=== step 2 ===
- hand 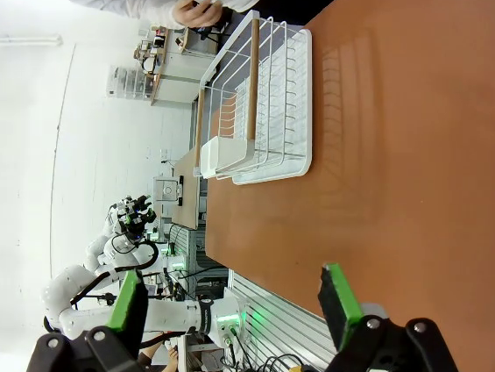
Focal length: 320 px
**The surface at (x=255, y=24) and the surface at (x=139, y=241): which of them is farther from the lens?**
surface at (x=139, y=241)

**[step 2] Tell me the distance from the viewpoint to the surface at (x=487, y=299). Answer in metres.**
0.254

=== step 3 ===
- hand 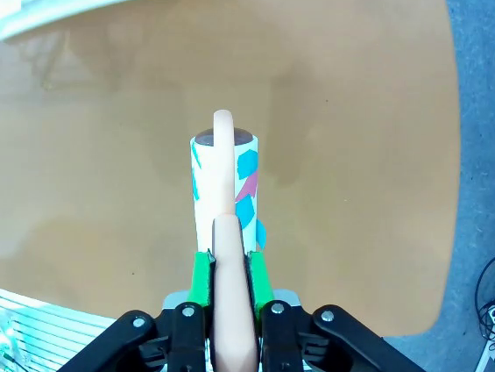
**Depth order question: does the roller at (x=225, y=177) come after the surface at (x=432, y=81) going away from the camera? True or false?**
False

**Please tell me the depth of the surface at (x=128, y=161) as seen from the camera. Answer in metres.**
0.430

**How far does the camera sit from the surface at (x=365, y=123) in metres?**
0.387

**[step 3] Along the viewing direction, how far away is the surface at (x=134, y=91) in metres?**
0.420

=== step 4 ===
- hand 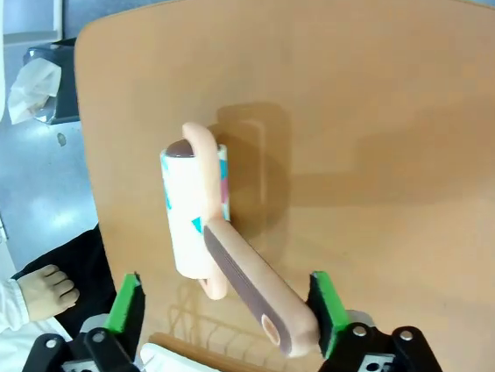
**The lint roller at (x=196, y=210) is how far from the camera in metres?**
0.228

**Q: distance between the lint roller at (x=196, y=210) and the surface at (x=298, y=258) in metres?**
0.101

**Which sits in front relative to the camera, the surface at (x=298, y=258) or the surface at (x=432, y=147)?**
surface at (x=432, y=147)

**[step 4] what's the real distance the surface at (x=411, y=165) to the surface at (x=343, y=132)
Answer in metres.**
0.056

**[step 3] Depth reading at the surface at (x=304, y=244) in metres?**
0.411

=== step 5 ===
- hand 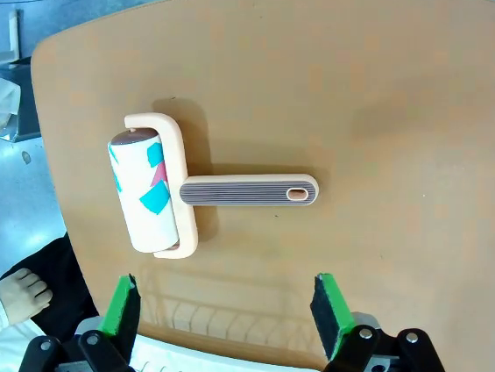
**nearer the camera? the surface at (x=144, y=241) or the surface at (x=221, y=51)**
surface at (x=221, y=51)

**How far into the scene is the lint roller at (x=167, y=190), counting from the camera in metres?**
0.275

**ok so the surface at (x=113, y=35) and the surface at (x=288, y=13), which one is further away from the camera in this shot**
surface at (x=113, y=35)

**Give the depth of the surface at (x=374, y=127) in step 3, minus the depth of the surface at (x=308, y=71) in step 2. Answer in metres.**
-0.215

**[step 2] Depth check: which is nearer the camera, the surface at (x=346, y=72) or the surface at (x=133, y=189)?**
surface at (x=346, y=72)

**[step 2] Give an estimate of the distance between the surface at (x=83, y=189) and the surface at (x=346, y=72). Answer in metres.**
5.197

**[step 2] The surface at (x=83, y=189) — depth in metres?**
4.812

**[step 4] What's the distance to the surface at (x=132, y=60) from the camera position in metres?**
0.266

